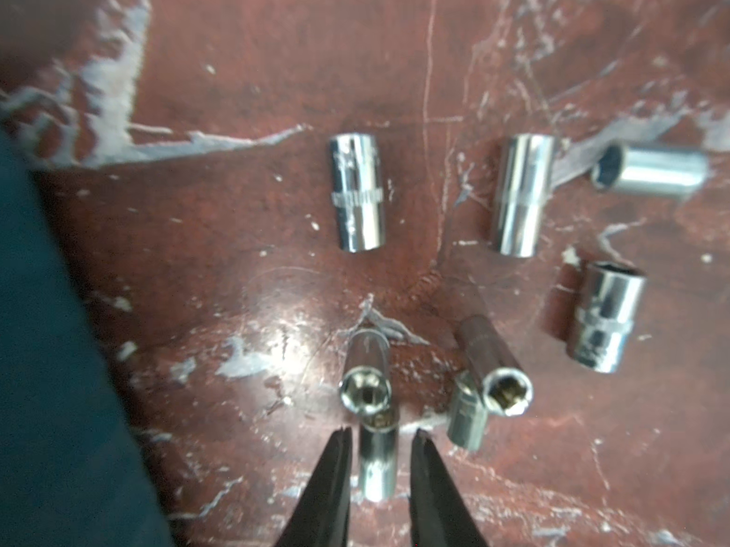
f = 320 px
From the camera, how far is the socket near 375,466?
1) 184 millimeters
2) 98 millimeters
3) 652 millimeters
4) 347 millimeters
2
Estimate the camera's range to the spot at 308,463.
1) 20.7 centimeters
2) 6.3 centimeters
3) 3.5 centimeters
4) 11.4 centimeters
4
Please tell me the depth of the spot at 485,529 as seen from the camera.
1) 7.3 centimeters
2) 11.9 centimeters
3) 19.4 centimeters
2
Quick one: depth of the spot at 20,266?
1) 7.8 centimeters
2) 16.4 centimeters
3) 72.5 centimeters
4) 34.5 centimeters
1
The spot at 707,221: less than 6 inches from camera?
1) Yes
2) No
1
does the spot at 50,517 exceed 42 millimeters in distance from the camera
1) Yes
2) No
1
